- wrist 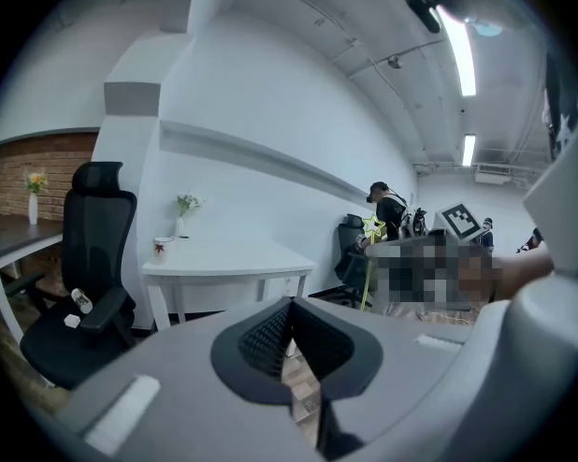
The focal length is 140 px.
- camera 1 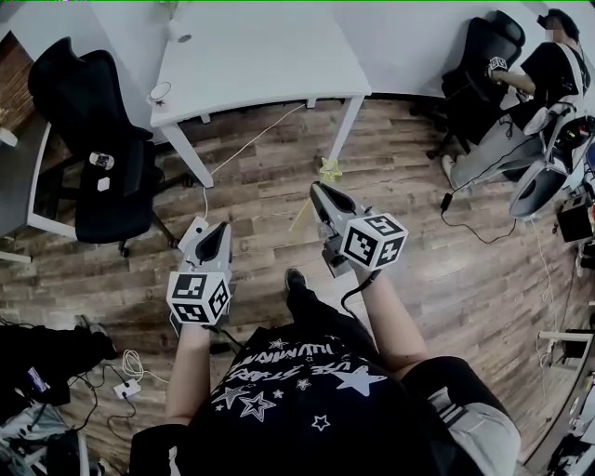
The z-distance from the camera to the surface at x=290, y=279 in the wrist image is 1.43 m.
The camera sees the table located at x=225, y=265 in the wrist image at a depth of 0.55 m.
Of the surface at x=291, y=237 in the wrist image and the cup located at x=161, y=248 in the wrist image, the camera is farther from the surface at x=291, y=237 in the wrist image.
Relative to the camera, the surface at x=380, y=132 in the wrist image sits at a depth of 1.86 m.
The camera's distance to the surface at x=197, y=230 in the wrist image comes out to 0.92 m.
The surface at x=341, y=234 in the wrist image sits 1.69 m from the camera.
